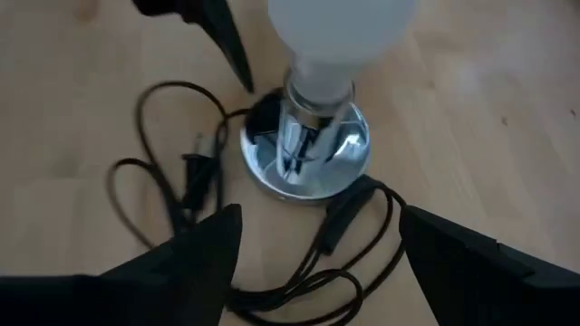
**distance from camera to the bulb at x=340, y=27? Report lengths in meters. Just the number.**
0.094

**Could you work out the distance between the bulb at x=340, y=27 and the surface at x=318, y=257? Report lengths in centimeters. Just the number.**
15.6

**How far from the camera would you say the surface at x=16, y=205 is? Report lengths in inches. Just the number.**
8.3

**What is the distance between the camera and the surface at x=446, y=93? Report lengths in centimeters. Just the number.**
27.3

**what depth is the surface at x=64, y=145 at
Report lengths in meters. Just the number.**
0.230

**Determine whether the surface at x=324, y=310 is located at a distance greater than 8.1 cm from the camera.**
yes

